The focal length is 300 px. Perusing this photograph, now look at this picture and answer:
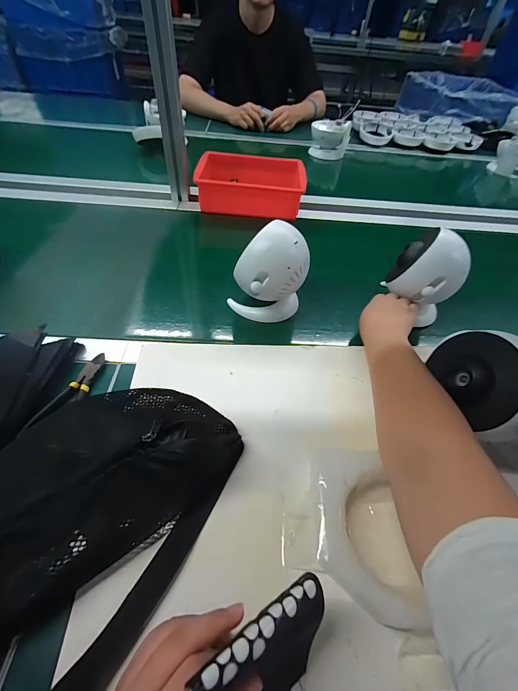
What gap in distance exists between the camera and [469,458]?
0.751 ft

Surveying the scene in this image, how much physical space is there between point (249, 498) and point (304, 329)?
0.857ft

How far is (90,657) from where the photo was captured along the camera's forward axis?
22.6cm

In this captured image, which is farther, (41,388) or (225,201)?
(225,201)

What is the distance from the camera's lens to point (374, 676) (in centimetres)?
23.8

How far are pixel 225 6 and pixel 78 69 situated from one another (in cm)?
120.6

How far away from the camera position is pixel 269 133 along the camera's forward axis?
3.627 ft

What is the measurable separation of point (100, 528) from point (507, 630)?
0.279 metres

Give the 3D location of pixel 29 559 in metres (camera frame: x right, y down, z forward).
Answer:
(-0.178, 0.166, 0.236)

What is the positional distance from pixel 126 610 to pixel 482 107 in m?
1.871

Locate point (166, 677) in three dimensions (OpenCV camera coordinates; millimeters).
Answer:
(-53, 190, 174)

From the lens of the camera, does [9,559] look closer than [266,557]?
Yes

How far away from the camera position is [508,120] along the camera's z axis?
4.160 ft

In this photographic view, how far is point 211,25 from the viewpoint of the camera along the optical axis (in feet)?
3.740

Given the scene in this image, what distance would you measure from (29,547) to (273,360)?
12.41 inches

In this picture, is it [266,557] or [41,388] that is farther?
[41,388]

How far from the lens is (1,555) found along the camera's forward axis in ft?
0.748

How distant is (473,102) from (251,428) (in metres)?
1.672

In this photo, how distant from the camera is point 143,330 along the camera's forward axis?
45.4 cm

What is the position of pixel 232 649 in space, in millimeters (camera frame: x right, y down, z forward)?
(-15, 172, 172)

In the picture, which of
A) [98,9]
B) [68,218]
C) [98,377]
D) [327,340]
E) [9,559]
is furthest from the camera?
[98,9]

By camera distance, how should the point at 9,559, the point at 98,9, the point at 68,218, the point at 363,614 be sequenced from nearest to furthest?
the point at 9,559 → the point at 363,614 → the point at 68,218 → the point at 98,9

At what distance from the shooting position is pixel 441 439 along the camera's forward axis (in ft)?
0.805
